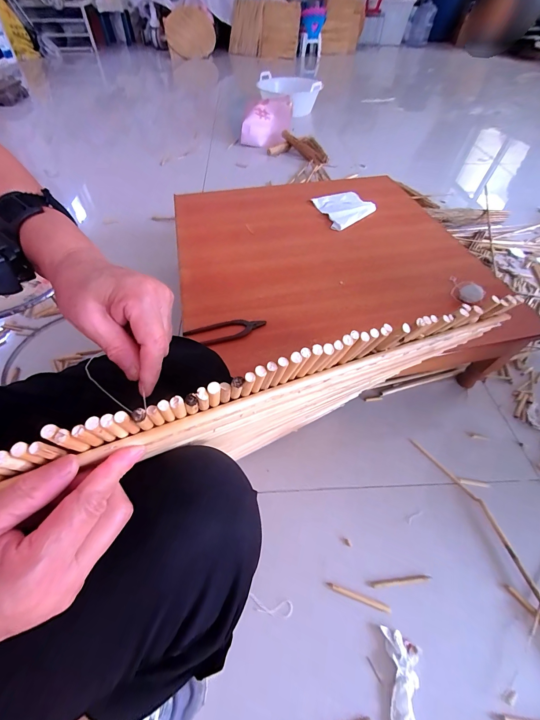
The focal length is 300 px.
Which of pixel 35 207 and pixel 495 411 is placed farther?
pixel 495 411

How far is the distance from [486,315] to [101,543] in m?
0.351

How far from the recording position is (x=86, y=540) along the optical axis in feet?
0.563

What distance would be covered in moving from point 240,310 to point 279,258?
0.181 metres

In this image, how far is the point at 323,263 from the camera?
68.3 cm

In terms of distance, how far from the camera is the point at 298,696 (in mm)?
468

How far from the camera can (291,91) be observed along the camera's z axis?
209.7 centimetres

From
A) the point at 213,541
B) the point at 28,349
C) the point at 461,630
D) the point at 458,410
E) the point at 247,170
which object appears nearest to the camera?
the point at 213,541

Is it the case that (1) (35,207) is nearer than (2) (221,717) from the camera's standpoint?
Yes

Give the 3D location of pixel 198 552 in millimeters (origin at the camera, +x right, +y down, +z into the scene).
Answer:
(-48, 126, 206)

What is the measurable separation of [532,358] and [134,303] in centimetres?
100.1

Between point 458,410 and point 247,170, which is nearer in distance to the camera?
point 458,410

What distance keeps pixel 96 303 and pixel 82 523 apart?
5.50 inches

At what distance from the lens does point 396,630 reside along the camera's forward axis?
1.650ft

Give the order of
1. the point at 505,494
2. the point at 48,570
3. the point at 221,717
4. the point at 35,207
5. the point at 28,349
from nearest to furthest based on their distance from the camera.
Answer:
the point at 48,570, the point at 35,207, the point at 221,717, the point at 505,494, the point at 28,349

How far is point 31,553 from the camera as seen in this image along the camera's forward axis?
0.150m

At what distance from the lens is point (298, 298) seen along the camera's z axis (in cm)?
61.7

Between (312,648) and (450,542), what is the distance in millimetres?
296

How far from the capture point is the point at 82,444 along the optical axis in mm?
189

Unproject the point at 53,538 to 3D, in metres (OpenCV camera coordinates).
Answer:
(-0.112, 0.091, 0.156)

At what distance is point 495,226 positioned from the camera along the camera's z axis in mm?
1208

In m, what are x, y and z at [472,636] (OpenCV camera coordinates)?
(0.316, 0.428, 0.509)

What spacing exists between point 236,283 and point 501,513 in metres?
0.693
